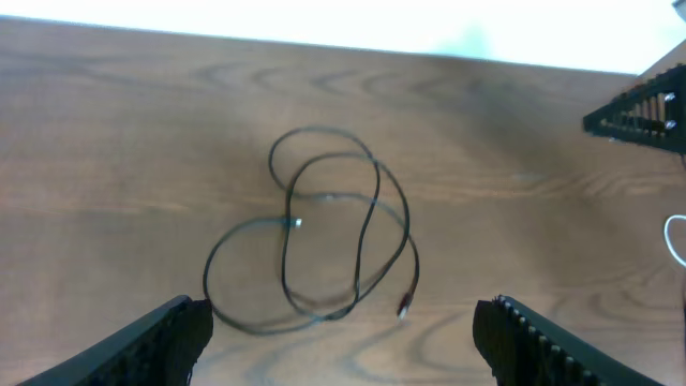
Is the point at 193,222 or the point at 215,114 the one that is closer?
the point at 193,222

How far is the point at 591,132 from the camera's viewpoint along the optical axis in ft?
1.01

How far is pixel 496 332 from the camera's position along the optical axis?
0.298 ft

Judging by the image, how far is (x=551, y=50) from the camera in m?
0.80

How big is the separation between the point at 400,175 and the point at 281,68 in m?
0.29

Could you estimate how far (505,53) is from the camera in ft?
2.57

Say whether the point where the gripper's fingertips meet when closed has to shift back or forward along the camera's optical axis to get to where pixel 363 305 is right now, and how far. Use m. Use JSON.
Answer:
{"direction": "forward", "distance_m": 0.383}

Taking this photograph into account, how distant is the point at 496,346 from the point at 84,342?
46.0cm

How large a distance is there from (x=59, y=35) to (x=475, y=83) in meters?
0.76

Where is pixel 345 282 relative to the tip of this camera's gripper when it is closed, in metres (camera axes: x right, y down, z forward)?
(0.001, 0.091, 0.391)

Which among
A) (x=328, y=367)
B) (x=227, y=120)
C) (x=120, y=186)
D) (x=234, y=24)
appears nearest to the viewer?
(x=328, y=367)

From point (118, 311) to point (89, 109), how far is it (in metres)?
0.30

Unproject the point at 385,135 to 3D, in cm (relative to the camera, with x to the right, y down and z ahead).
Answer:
(7.0, -10.2, 62.1)

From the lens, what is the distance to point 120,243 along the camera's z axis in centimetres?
43.8

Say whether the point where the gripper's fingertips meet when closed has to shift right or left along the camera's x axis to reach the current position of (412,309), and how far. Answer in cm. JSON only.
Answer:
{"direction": "right", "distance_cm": 9.5}

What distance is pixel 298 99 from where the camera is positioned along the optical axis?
610 mm

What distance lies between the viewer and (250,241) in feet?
1.57

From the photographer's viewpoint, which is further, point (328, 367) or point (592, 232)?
point (592, 232)

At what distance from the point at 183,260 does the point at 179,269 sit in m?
0.01

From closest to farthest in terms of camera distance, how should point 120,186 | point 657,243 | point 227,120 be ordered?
point 120,186 < point 227,120 < point 657,243

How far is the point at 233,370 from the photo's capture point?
0.41m

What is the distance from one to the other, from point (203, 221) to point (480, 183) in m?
0.47

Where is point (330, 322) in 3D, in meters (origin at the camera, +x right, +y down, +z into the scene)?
(-0.020, 0.170, 0.457)

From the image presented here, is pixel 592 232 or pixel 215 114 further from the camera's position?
pixel 592 232

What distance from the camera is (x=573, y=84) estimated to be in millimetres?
835

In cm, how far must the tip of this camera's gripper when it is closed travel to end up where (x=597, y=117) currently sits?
31.6

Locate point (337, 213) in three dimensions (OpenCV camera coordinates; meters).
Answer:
(-0.013, 0.031, 0.530)
